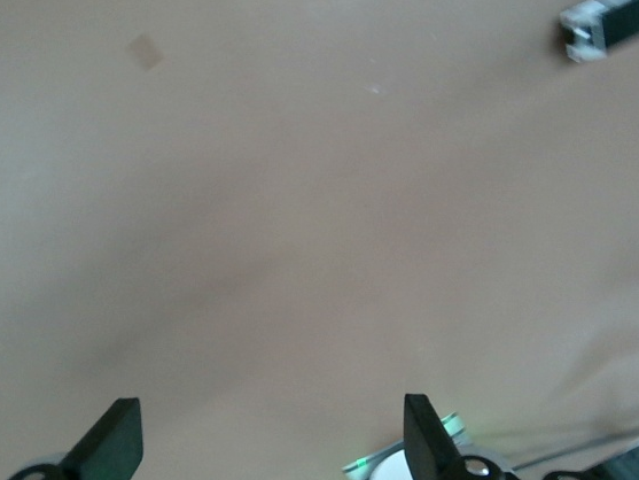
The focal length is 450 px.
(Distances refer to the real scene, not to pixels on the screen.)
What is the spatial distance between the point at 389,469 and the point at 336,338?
24.4 cm

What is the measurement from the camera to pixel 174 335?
0.572 metres

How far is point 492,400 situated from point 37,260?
0.673 m

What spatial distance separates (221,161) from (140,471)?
0.483 metres

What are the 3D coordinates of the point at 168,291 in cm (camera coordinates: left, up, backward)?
(18.8, -6.3, -54.6)

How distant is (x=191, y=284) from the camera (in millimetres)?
548

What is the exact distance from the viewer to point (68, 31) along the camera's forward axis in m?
0.426

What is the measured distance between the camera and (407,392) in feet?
2.198

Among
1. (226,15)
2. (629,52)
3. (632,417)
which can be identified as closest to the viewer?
(226,15)

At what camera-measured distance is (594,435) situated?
0.772 metres

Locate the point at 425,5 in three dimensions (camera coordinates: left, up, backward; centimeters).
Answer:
(-11.2, 24.9, -47.1)

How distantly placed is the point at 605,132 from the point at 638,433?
55.6 cm

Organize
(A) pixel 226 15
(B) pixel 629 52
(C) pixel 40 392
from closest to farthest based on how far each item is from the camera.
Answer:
(A) pixel 226 15 → (B) pixel 629 52 → (C) pixel 40 392

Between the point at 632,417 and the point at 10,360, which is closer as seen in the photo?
the point at 10,360

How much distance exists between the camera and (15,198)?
1.562 ft

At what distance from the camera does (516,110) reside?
53.0 centimetres

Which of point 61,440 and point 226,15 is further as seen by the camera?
point 61,440

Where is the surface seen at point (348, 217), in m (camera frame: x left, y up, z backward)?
(-0.035, 0.028, -0.548)

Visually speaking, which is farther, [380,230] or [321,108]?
[380,230]

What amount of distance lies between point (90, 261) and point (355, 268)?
1.062ft

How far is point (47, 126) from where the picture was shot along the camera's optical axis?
1.491ft

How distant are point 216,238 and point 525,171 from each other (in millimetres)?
393

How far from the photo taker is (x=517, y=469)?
2.533 feet
